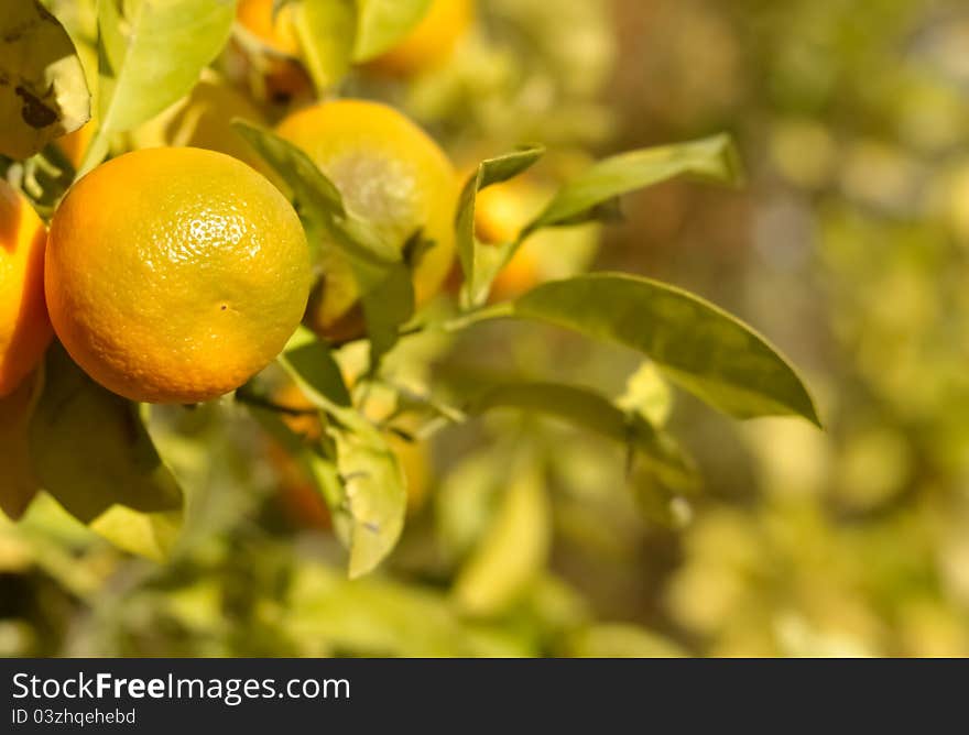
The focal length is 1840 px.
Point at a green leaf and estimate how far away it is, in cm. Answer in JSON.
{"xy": [676, 339], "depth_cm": 44.1}
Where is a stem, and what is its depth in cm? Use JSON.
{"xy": [479, 316], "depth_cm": 45.6}
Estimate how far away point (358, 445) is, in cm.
44.0
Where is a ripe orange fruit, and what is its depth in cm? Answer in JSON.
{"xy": [175, 273], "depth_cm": 38.8}
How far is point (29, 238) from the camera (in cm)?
40.3
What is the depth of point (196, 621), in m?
0.593
